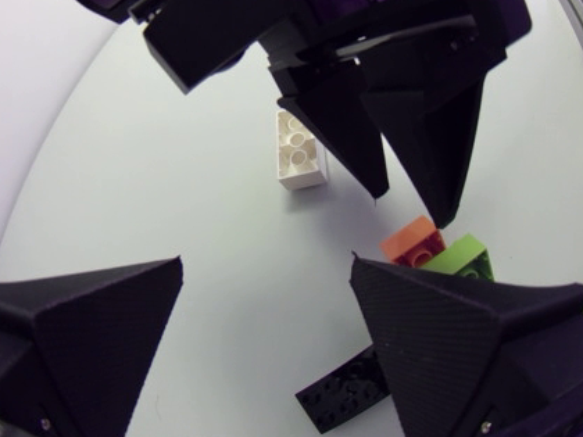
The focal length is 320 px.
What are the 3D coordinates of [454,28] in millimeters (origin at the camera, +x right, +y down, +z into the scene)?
(46, -50, 66)

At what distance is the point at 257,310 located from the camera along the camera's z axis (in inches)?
8.46

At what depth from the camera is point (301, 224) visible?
22.6 cm

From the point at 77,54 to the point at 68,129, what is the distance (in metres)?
0.230

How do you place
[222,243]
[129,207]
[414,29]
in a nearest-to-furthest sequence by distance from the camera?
1. [414,29]
2. [222,243]
3. [129,207]

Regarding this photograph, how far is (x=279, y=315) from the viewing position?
208mm

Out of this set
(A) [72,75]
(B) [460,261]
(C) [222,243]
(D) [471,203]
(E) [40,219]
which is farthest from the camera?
(A) [72,75]

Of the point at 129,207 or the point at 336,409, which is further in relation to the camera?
the point at 129,207

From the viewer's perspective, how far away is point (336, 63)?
0.152m

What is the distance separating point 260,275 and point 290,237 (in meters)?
0.035

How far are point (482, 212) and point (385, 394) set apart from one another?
12.6cm

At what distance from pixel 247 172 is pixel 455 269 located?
0.593 ft

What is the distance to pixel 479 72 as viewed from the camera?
0.071m

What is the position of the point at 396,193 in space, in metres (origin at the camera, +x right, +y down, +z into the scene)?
(0.072, -0.016, 0.208)

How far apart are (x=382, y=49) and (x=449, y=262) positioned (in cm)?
10.9

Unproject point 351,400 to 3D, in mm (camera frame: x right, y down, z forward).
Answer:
(35, 102, 154)

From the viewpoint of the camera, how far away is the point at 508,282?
0.159 m

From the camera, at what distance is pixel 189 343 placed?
22.3 centimetres

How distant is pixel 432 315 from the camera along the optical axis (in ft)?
0.218

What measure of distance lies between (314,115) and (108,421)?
0.521ft

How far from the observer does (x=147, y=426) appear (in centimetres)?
20.7

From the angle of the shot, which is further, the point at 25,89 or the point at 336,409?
the point at 25,89
